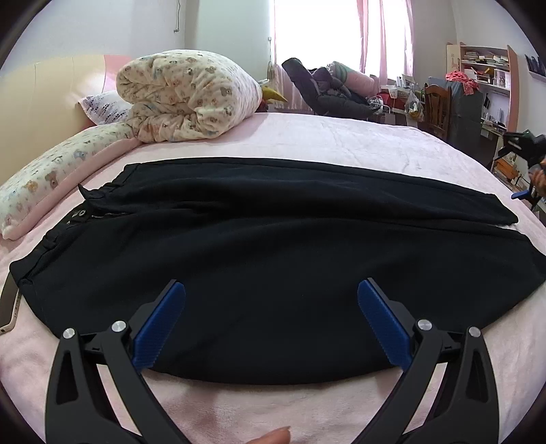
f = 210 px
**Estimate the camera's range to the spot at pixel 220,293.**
Approximately 158 millimetres

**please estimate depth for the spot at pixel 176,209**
Approximately 242 millimetres

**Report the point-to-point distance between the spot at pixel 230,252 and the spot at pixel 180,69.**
Approximately 657 millimetres

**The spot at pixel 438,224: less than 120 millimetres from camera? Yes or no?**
No

